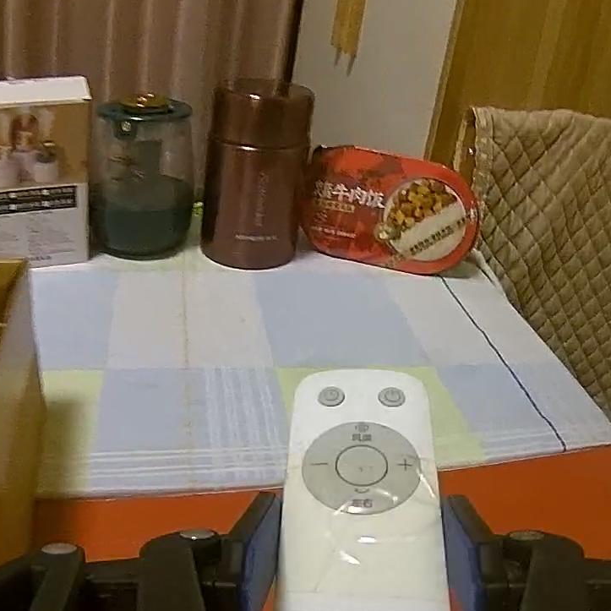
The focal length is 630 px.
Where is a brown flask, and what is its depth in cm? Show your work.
Pixel: (259, 173)
Opposite edges: (207, 168), (303, 179)
Size in pixels = √((303 − 207)² + (179 − 168)²) = 97 px
Physical size ≈ 10.4 cm
Distance from the camera = focal length × physical size / size in pixels = 630 × 10.4 / 97 = 67.5 cm
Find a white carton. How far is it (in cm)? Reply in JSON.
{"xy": [27, 182], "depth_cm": 55.2}
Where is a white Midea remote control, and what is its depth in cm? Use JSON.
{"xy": [361, 494], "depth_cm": 15.5}
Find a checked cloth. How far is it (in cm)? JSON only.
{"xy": [230, 342], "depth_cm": 56.4}
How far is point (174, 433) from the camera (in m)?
0.453
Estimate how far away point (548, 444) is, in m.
0.517
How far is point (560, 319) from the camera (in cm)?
94.8
